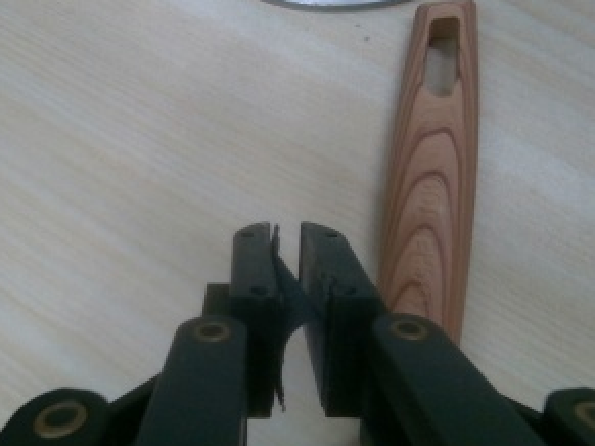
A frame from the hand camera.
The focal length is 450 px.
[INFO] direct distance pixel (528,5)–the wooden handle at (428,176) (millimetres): 58
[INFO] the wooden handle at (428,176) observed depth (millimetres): 135
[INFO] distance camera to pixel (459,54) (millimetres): 137
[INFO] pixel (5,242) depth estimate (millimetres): 154
